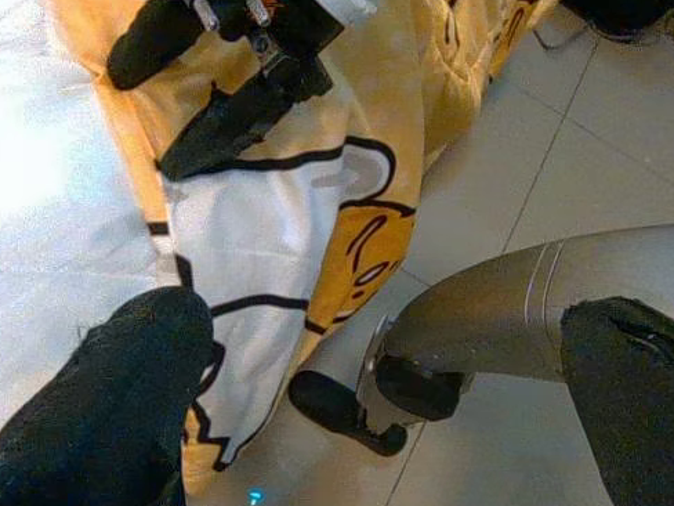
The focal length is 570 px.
Q1. Pick the nearer of the spot at (x=62, y=419) and the spot at (x=328, y=239).
a) the spot at (x=62, y=419)
b) the spot at (x=328, y=239)
A1. a

Q2. Which is further off, the spot at (x=252, y=412) or the spot at (x=580, y=39)?
a) the spot at (x=580, y=39)
b) the spot at (x=252, y=412)
A2. a

Q3. Which is closest to the camera between the spot at (x=220, y=419) and the spot at (x=203, y=122)?
a) the spot at (x=220, y=419)
b) the spot at (x=203, y=122)
A3. b

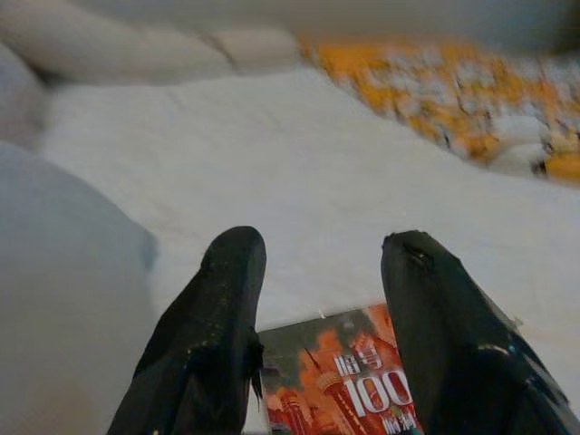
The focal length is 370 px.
Q4. Pick the nearer of the spot at (x=527, y=261) and the spot at (x=178, y=19).
a) the spot at (x=178, y=19)
b) the spot at (x=527, y=261)
A4. b

Q5. Which is further off, the spot at (x=80, y=84) or the spot at (x=460, y=71)?
a) the spot at (x=80, y=84)
b) the spot at (x=460, y=71)
A5. b

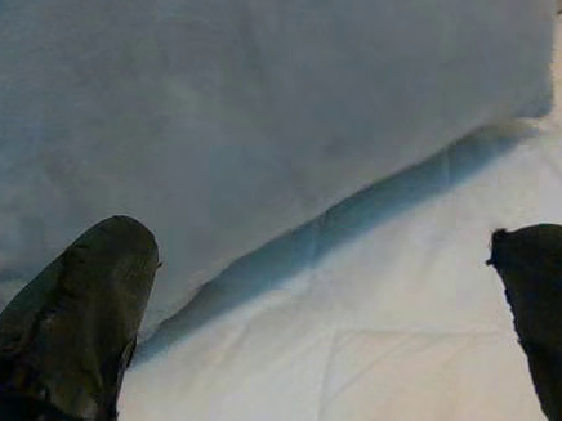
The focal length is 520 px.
Q6. Pick the nearer of the spot at (x=445, y=175) and the spot at (x=12, y=0).
a) the spot at (x=12, y=0)
b) the spot at (x=445, y=175)
A6. a

Q7. Which is further off, the spot at (x=38, y=296) or the spot at (x=231, y=168)?
a) the spot at (x=38, y=296)
b) the spot at (x=231, y=168)
A7. b

